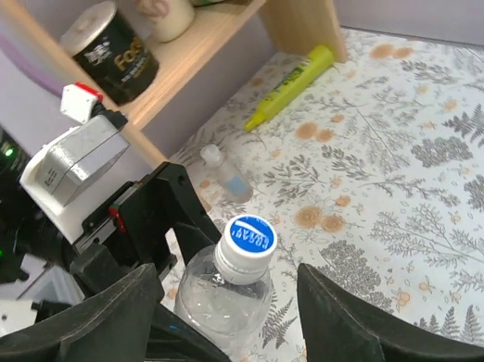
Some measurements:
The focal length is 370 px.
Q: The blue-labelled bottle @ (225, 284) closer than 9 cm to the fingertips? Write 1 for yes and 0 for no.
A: 1
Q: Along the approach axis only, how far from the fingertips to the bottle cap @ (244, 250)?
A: The bottle cap @ (244, 250) is 30 mm ahead.
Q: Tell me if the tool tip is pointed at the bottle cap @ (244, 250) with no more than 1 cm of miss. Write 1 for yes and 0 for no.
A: 0
